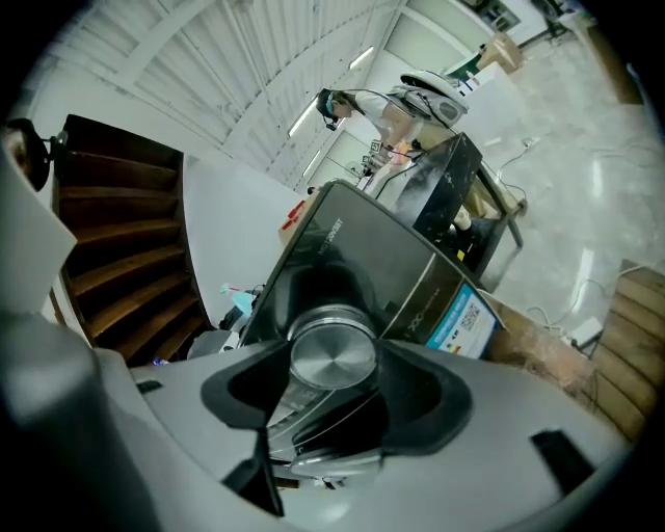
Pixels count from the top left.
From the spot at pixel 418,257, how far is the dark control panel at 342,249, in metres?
Roughly 0.056 m.
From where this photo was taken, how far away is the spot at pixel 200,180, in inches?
Estimated at 48.0 in.
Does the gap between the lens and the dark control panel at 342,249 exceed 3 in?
Yep.
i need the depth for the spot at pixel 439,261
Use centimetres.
About 10.7 cm from the camera.
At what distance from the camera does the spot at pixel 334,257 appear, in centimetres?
It's about 10.2 cm away.
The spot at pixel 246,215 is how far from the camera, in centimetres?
It's roughly 141.8 cm from the lens.
